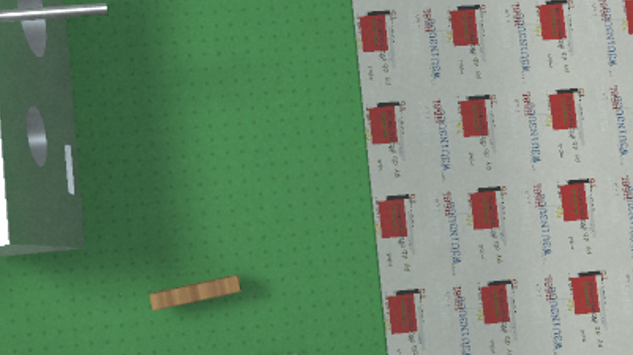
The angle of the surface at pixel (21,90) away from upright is 0°.
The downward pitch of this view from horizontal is 81°.
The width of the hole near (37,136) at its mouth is 35 mm.
